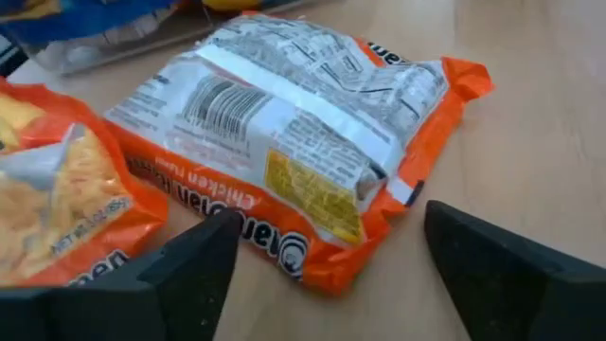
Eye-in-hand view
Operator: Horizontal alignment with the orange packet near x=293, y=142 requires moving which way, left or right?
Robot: left
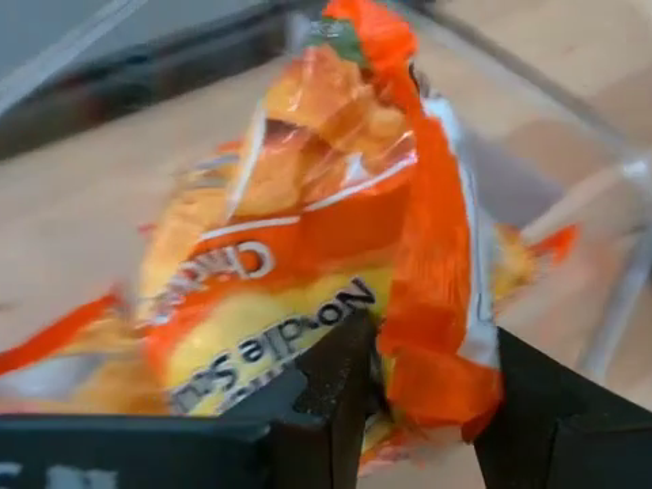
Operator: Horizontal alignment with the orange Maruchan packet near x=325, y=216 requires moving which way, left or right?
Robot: left
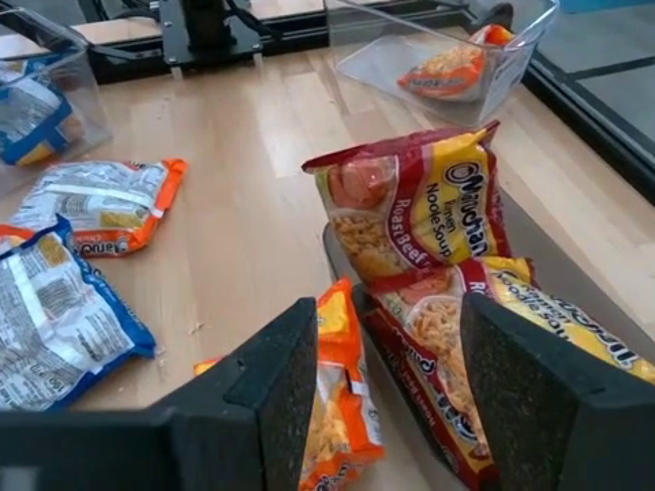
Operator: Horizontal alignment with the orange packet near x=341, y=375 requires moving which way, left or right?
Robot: left
